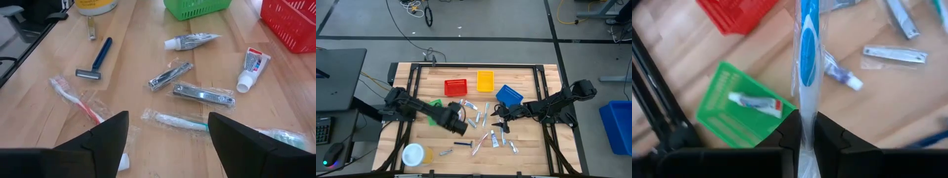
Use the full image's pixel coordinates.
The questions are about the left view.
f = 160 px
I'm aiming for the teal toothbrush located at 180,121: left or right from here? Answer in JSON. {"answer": "right"}
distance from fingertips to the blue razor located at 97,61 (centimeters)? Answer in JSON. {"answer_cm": 21.9}
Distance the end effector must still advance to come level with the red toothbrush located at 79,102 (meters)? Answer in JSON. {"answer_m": 0.113}
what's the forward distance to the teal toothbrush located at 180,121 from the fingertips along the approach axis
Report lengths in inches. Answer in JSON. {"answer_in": 2.8}
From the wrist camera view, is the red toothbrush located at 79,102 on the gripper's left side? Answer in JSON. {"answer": true}
